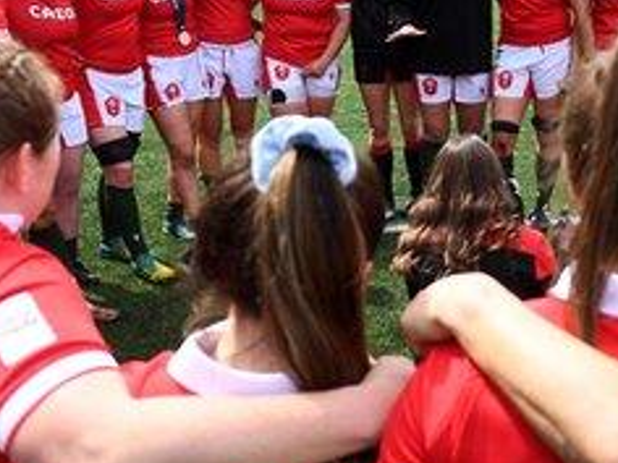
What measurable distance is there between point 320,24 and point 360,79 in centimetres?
43

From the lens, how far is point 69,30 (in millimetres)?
6169

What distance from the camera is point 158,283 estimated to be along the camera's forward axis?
6.35 meters

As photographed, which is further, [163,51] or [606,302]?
[163,51]

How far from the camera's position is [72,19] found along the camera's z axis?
617 cm

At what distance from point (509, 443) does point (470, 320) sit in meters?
0.17

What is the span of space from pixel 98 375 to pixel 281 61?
5.77 m

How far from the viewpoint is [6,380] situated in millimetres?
1559

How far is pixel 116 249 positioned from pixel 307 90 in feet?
5.06

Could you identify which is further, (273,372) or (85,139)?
(85,139)

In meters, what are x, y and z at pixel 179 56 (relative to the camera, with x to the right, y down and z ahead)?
(-0.76, -1.05, 6.81)

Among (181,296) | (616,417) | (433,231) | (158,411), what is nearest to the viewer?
(616,417)

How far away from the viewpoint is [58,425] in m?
1.49

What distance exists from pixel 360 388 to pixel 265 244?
0.24 meters

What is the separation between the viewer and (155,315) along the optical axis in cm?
589

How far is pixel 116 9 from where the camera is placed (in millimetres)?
6366

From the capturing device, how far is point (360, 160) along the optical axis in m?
1.73

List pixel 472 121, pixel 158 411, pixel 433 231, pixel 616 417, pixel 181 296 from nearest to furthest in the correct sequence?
1. pixel 616 417
2. pixel 158 411
3. pixel 433 231
4. pixel 181 296
5. pixel 472 121

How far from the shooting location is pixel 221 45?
7160 mm

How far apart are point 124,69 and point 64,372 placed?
5.07m

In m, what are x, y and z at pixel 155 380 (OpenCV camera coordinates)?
(-0.22, 0.21, 1.70)

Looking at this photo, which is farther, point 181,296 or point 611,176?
point 181,296

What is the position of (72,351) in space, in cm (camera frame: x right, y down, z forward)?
(-30, 16, 155)
